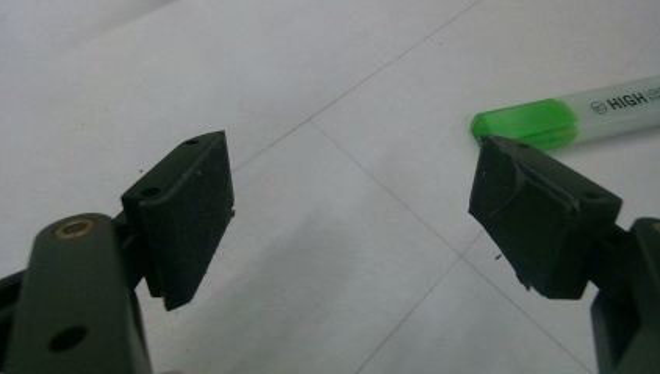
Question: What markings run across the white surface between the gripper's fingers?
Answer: Thin, straight dark lines run across it and meet at angles.

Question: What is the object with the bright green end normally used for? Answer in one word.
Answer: Highlighting

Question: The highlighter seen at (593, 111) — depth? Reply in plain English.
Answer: It's 15.6 centimetres away.

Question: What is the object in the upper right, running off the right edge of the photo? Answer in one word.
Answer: Highlighter

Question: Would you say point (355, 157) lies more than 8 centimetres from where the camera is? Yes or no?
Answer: Yes.

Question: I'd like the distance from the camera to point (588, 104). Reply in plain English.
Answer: 15.8 centimetres from the camera.

